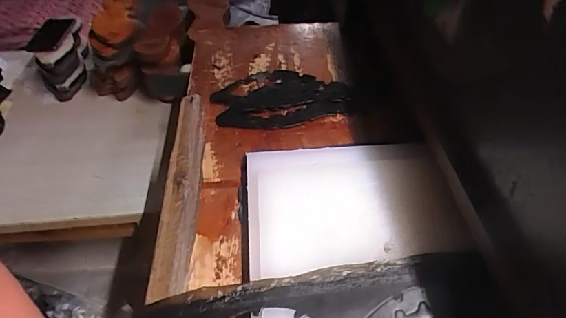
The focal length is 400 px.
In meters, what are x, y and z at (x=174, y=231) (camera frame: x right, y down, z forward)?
(-0.131, 0.088, 0.485)

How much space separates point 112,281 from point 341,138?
0.86 meters

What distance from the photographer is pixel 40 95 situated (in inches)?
42.83

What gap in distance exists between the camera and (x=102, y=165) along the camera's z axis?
0.91 metres

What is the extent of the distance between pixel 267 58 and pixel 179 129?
0.27 m

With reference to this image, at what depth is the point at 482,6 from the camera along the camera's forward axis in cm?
44.9

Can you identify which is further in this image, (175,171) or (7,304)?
(175,171)

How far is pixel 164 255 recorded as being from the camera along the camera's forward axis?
46.4 cm

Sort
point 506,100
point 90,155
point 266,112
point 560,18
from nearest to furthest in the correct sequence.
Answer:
1. point 560,18
2. point 506,100
3. point 266,112
4. point 90,155

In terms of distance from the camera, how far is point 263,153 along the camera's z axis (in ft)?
1.89

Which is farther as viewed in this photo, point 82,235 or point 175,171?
point 82,235

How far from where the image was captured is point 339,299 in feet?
1.30

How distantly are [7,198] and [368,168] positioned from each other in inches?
28.65

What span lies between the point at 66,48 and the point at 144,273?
64.6cm

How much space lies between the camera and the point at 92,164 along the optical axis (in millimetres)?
910

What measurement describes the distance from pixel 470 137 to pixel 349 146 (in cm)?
22.5

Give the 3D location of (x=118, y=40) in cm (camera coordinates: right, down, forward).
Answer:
(-41.2, -29.6, 100.1)

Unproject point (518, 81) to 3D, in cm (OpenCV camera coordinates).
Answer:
(32.6, -10.7, 55.5)

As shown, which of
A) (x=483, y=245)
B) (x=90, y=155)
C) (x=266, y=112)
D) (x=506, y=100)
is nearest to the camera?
(x=483, y=245)

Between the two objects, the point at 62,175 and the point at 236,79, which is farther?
the point at 62,175

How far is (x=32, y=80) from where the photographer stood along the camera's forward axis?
1.12 meters

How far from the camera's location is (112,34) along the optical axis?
1.00 meters

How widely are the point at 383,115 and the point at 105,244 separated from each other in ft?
3.03
